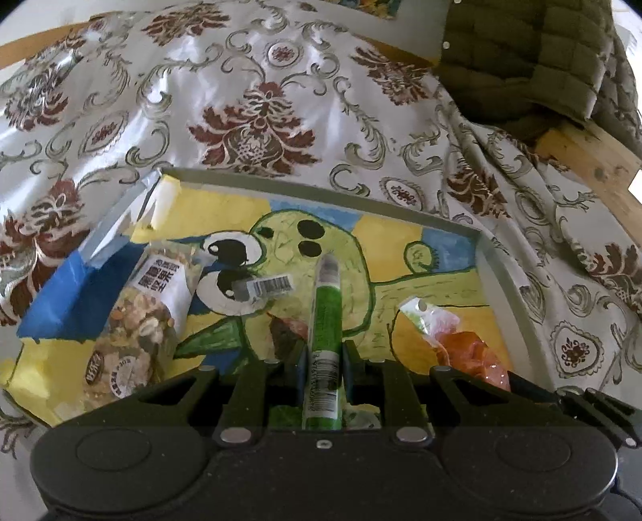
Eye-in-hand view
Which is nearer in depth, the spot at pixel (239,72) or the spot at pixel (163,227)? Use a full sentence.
From the camera's viewpoint, the closer of the spot at pixel (239,72) and the spot at pixel (163,227) is the spot at pixel (163,227).
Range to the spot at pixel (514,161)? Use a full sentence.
From the viewpoint of this photo, the spot at pixel (514,161) is 15.7in away.
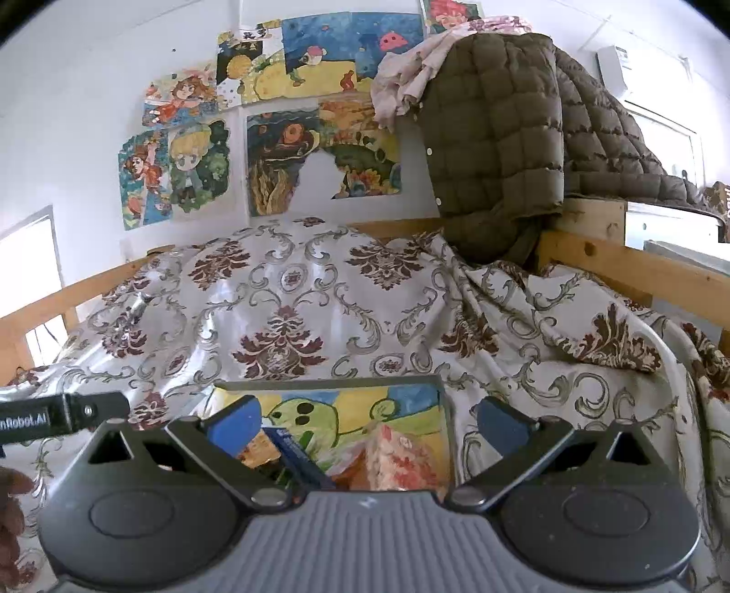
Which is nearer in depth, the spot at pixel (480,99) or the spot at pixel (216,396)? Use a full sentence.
From the camera's viewpoint, the closer of the spot at pixel (480,99) and the spot at pixel (216,396) is the spot at pixel (216,396).
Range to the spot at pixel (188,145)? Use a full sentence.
From the viewpoint of this photo, the spot at pixel (188,145) is 37.8in away.
